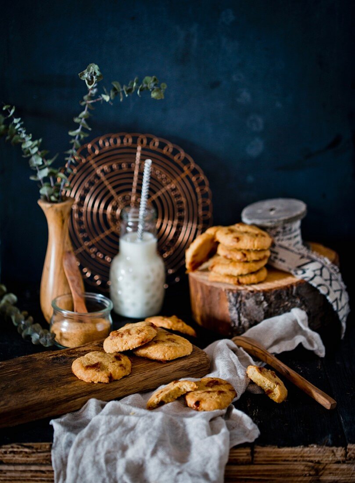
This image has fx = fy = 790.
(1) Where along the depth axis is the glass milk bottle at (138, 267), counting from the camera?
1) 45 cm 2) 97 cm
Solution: 2
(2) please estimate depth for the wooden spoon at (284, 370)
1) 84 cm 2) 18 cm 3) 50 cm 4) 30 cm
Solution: 1
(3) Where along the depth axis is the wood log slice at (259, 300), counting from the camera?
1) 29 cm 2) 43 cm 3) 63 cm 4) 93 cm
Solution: 4
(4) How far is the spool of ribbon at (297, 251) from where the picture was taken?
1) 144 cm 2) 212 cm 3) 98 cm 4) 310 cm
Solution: 3
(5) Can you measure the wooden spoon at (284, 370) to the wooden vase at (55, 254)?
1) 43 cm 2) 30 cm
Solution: 2
